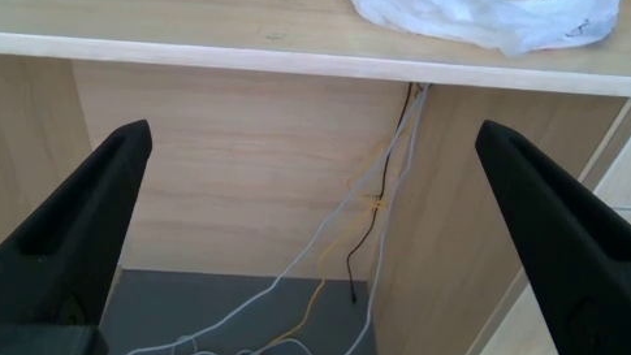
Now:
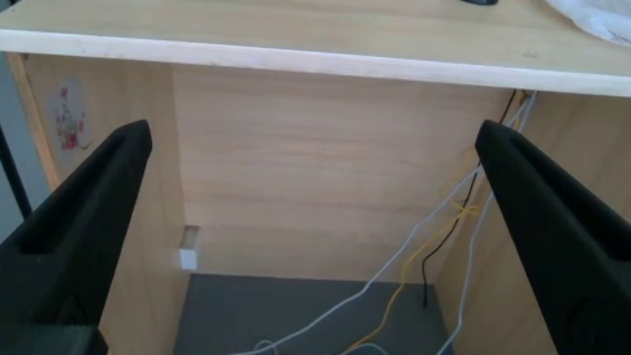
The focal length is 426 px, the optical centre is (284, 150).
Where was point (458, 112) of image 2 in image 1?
[364, 106]
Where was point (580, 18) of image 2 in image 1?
[357, 3]
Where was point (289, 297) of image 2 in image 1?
[215, 290]
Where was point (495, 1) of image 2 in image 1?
out of view
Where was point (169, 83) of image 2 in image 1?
[70, 77]
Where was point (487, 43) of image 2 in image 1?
[240, 27]
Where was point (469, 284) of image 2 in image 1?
[385, 280]
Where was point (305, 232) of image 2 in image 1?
[227, 226]
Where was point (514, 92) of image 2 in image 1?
[410, 85]
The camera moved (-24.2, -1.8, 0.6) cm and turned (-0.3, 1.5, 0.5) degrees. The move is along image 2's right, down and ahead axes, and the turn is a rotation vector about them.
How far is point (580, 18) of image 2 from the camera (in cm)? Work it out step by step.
Same point in image 1: (357, 3)
Lens distortion: small
Corrected for the turn = (357, 3) rotated by (0.3, -1.5, -0.5) degrees = (344, 1)
Parallax in x = 344 - 580 = -236 px
Pixels from centre = 344 - 284 = 60 px
Depth = (focal length · move right - pixels from centre · move ahead) / parallax = (426 · (-24.2) - 60 · 0.6) / (-236) = (-10309.2 - 36) / (-236) = -10345.2 / (-236) = 43.8 cm
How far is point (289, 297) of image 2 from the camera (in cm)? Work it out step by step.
Same point in image 1: (215, 290)
Lens distortion: small
Corrected for the turn = (215, 290) rotated by (0.3, -1.5, -0.5) degrees = (205, 289)
Parallax in x = 205 - 289 = -84 px
Pixels from centre = 205 - 284 = -79 px
Depth = (focal length · move right - pixels from centre · move ahead) / parallax = (426 · (-24.2) - (-79) · 0.6) / (-84) = (-10309.2 - (-47.4)) / (-84) = -10261.8 / (-84) = 122.2 cm
